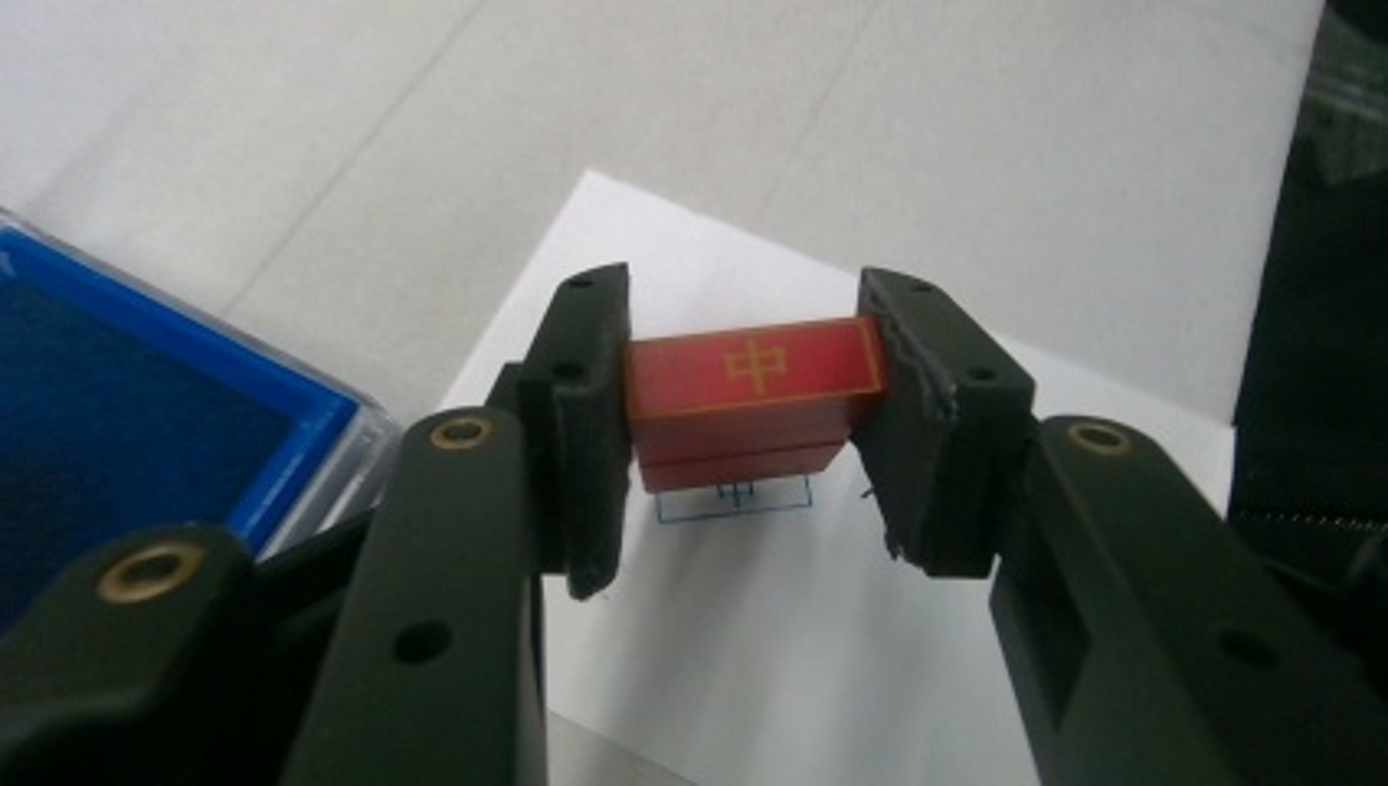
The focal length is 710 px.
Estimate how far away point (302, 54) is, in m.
0.17
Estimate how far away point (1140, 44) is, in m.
0.18
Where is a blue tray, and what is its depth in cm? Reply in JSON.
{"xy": [165, 430], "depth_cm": 12.6}
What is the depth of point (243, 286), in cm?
15.1
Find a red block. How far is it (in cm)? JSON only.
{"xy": [748, 401], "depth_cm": 9.6}
